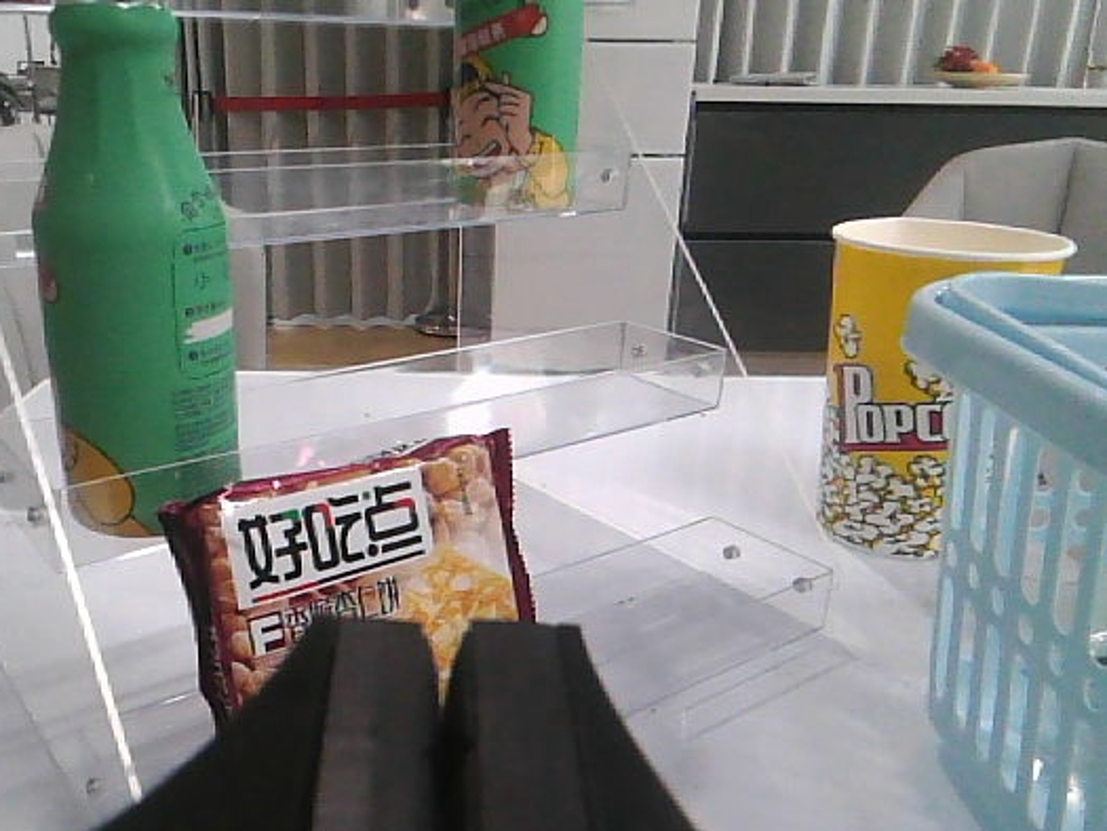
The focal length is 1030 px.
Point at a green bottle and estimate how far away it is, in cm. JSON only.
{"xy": [144, 254], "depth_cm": 34.6}
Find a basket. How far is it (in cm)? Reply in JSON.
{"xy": [1036, 572], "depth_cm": 33.6}
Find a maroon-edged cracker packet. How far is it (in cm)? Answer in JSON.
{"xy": [351, 572], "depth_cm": 37.0}
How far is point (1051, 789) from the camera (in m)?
0.335
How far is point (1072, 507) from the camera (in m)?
0.303
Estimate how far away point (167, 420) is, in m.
0.368
